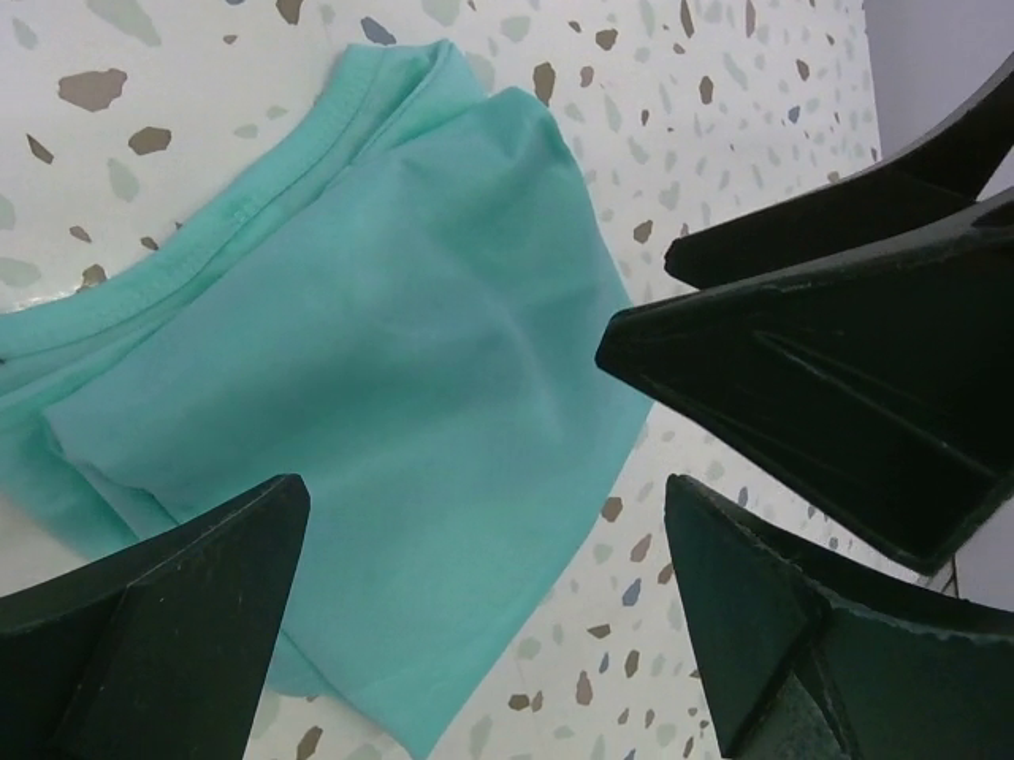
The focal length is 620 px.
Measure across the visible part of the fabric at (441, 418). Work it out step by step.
Real size ≈ 20.8 cm
Endpoints: (176, 234), (591, 522)
Apparent size = sqrt((591 - 176)^2 + (522 - 234)^2) = 505 px
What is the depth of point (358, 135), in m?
0.251
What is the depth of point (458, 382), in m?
0.246
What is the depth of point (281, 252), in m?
0.205
